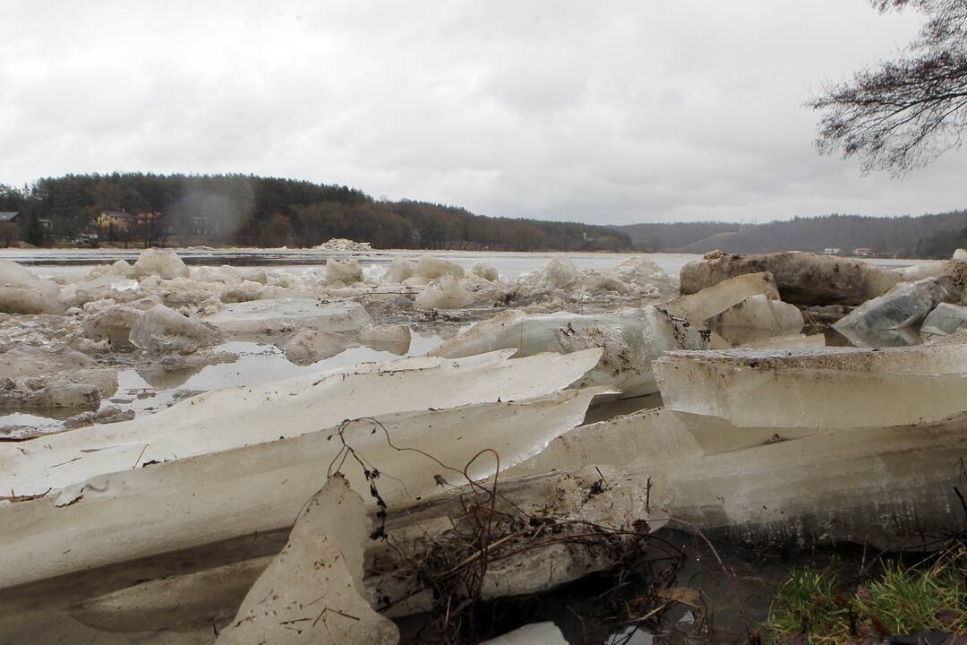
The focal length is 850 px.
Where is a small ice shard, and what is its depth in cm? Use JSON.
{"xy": [583, 333], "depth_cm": 360.4}
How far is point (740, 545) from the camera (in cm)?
227.3
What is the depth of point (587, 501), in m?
2.160
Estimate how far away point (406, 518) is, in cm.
207.2
